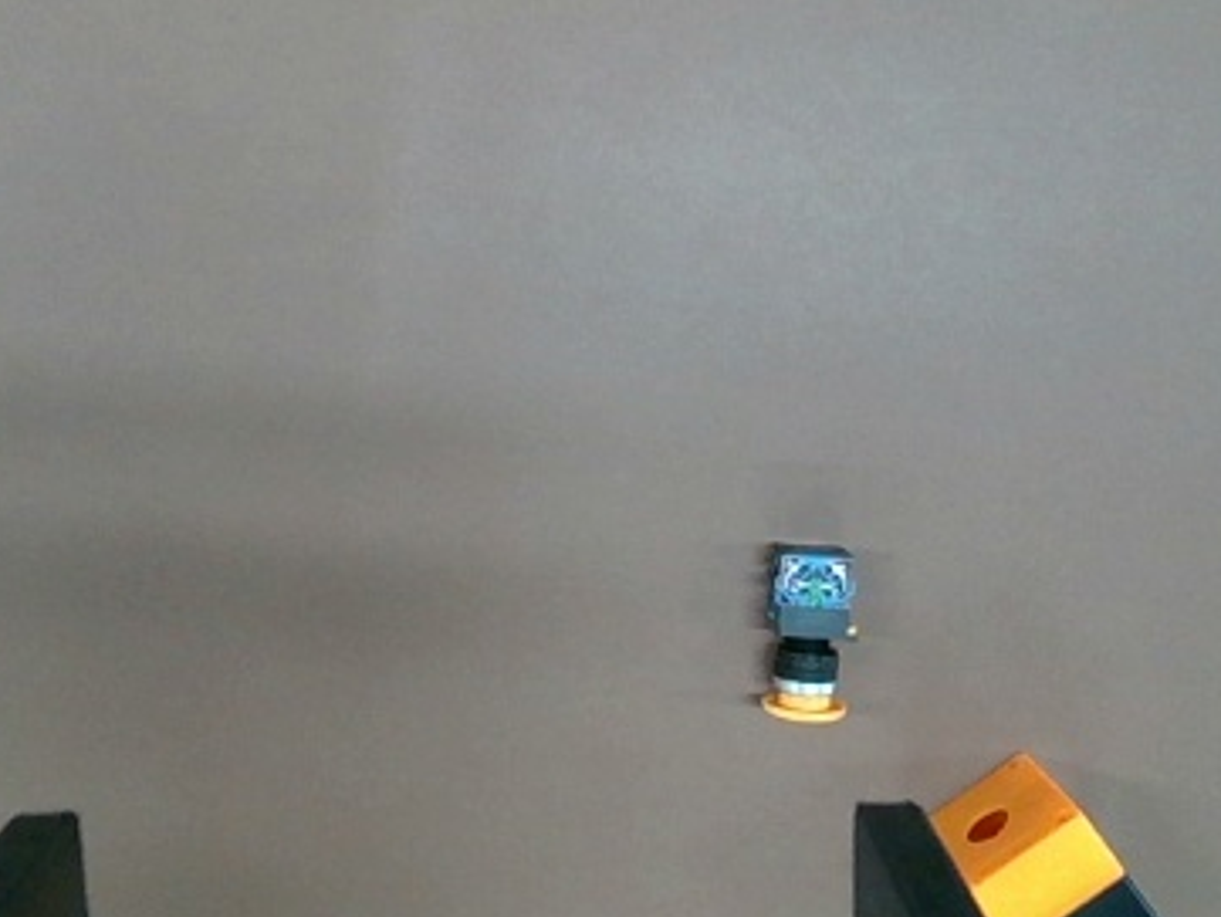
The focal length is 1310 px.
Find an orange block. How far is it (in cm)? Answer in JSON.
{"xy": [1033, 857], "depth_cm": 54.7}
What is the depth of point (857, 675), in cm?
61.7
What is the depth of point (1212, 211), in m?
0.598
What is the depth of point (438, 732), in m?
0.623
